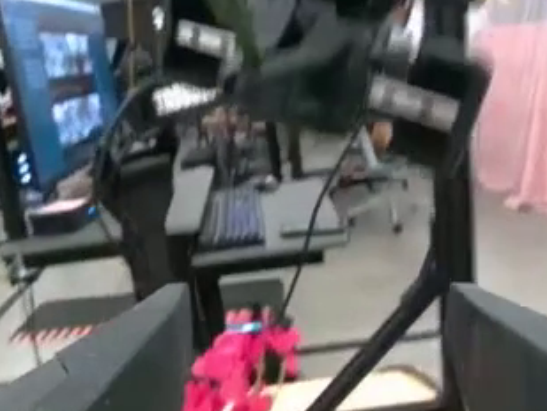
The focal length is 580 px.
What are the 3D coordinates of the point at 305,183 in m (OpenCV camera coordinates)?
(0.092, -0.063, 1.673)

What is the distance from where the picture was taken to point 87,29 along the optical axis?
151.0cm

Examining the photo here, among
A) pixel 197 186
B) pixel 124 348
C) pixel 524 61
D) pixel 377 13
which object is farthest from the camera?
pixel 524 61

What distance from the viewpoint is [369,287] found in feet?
9.784

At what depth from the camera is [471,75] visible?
28.9 centimetres

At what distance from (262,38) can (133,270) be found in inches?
16.49

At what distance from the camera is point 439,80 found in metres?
0.294

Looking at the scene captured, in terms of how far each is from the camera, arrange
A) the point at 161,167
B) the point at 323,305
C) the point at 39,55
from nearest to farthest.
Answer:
the point at 161,167 → the point at 39,55 → the point at 323,305

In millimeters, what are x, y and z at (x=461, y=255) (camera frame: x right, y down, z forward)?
(205, 56, 628)

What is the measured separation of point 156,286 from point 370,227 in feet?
10.776

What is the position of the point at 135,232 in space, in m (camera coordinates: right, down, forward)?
(-0.152, 0.030, 0.630)

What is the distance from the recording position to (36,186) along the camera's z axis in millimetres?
1145

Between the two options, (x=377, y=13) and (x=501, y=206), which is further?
(x=501, y=206)

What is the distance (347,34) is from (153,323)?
0.236 meters

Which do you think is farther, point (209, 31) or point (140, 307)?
point (209, 31)

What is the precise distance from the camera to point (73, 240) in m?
1.232

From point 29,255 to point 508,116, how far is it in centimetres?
337.7

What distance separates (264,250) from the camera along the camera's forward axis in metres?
1.228

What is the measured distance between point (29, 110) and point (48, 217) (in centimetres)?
24.7

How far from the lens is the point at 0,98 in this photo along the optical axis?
47.68 inches

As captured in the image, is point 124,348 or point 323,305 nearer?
point 124,348

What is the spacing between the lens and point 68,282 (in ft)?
11.060

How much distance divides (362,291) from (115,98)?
1.726m
